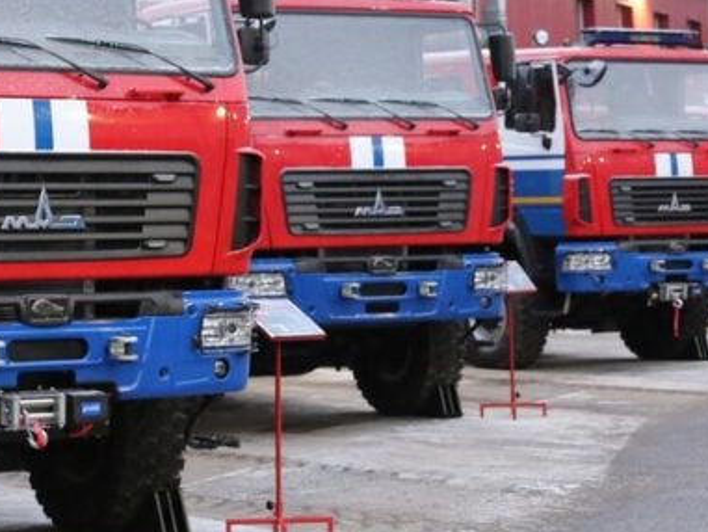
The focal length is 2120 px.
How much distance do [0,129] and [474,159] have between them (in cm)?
676

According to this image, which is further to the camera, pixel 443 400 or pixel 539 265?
pixel 539 265

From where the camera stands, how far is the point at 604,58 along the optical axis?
18723 mm

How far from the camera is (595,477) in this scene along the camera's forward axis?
1168 cm

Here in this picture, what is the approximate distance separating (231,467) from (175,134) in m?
3.74

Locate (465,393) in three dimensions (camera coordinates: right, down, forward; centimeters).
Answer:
(87, 100, 1680)

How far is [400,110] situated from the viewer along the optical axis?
572 inches

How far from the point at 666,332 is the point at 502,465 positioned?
305 inches

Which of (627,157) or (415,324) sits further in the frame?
(627,157)

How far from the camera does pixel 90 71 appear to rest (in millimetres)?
8624

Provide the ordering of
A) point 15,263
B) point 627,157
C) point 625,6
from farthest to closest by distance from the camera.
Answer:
point 625,6 > point 627,157 > point 15,263

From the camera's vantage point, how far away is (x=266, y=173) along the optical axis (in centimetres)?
1387

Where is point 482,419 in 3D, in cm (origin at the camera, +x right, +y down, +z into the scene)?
(87, 105, 1466)

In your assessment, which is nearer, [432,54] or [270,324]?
[270,324]

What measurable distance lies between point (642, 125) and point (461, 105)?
13.8ft

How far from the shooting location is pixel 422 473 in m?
11.8

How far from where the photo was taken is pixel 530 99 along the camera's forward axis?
56.5 feet

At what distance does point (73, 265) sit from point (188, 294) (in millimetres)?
599

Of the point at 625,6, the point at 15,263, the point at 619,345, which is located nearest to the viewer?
the point at 15,263

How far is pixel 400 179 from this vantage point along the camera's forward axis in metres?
14.3

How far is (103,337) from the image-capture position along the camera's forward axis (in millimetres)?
8607

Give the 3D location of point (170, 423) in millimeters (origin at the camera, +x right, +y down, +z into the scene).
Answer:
(-811, 693, 9342)

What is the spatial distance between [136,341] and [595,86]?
10617 mm
